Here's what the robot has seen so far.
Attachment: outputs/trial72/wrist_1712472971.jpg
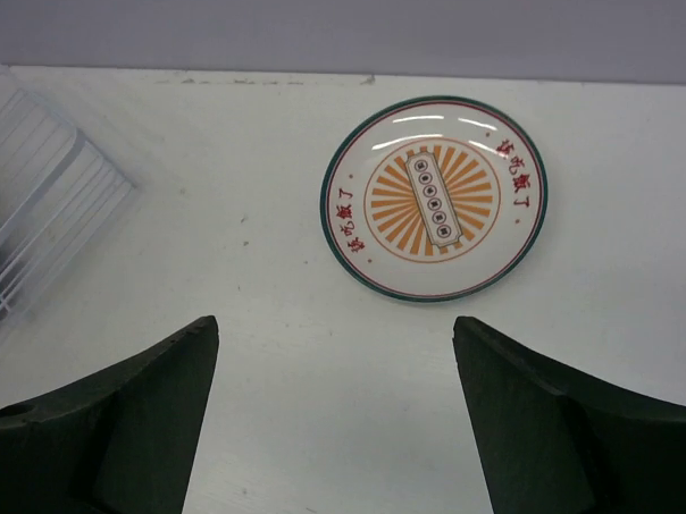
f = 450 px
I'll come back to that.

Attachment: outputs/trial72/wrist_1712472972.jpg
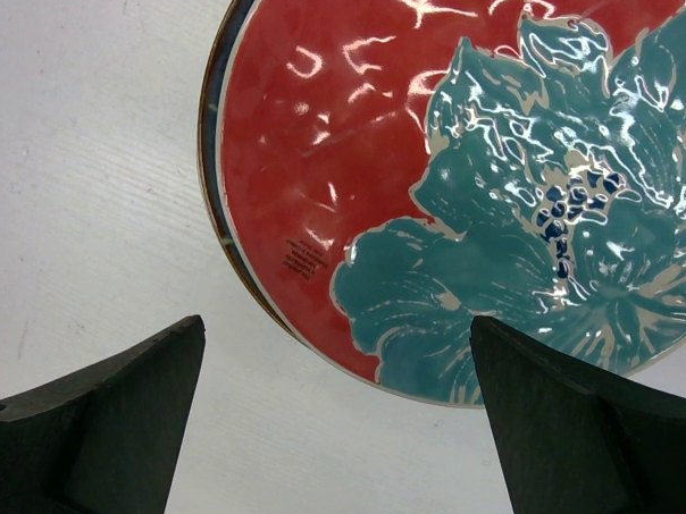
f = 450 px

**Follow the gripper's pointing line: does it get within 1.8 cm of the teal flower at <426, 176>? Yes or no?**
No

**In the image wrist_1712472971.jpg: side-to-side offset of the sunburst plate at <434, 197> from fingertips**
Maybe 8.8 cm right.

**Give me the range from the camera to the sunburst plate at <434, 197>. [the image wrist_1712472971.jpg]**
About 40.3 cm.

